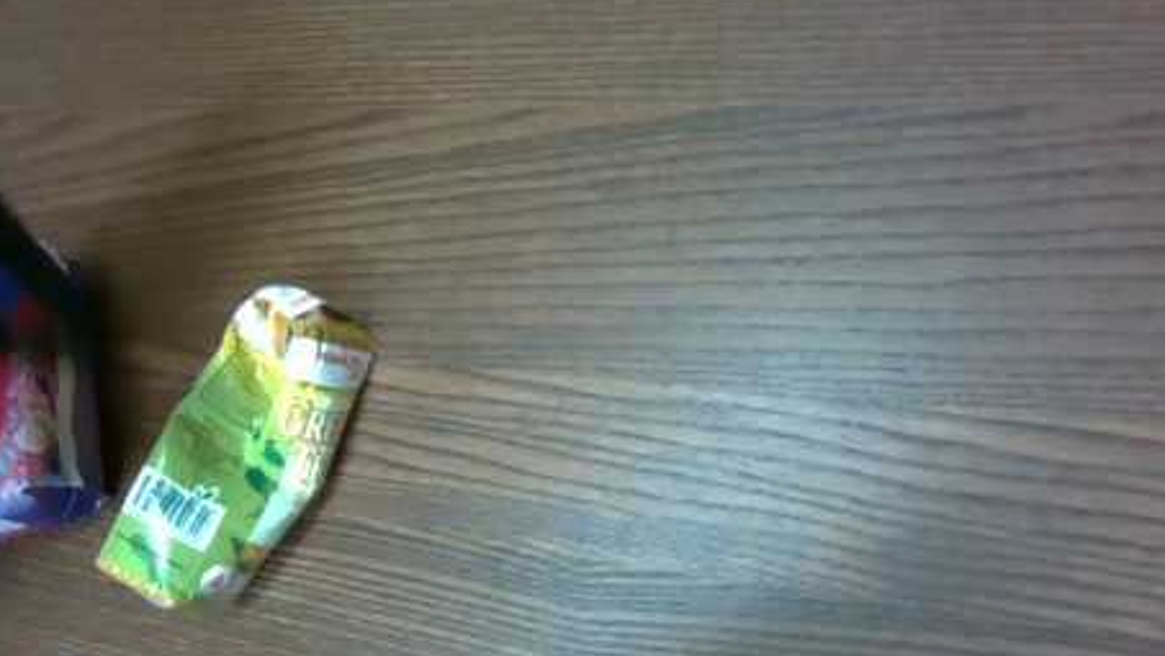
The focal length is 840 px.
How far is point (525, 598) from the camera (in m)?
0.333
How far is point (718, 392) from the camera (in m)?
0.327
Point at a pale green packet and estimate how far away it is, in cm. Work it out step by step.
Pixel: (235, 472)
Endpoints: (153, 601), (333, 310)
Apparent span = √((333 - 153)² + (601 - 310)²) = 342 px
Real span ≈ 13.1 cm
Distance from the camera = focal length · real span / apparent span = 840 · 13.1 / 342 = 32.2 cm
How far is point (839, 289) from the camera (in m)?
0.321
